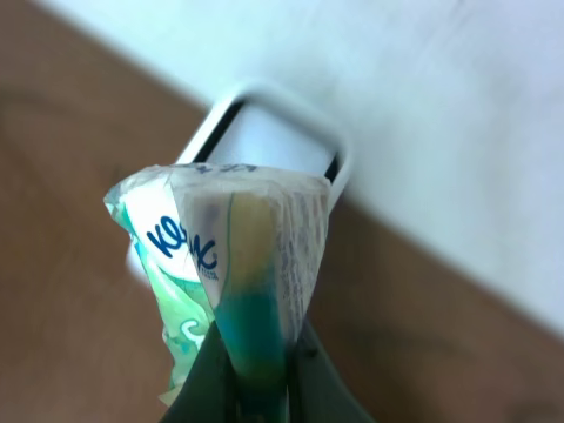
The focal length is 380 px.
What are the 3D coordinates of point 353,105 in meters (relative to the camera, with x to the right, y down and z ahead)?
(0.048, -0.073, 0.266)

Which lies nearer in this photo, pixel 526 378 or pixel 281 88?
pixel 281 88

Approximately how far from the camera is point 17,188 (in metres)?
0.231

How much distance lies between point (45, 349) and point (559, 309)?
1.257ft

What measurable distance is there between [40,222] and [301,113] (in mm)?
177

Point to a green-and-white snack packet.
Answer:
[221, 252]

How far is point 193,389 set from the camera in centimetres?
6.3

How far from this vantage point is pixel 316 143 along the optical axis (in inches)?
8.79

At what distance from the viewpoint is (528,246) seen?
0.296 metres

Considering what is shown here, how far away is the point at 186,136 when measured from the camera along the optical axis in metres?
0.297

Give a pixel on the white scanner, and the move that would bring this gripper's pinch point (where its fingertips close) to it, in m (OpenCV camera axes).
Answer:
(268,146), offset (0.001, -0.071, 0.122)

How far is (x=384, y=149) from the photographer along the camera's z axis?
284 millimetres

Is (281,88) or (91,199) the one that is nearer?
(91,199)

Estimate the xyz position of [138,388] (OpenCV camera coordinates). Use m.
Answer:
(-0.082, 0.101, 0.211)

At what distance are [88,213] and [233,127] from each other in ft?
0.378

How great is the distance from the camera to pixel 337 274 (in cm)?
29.4

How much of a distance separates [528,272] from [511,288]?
0.027 meters

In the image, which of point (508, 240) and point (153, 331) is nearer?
point (153, 331)

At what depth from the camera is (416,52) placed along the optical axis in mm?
223
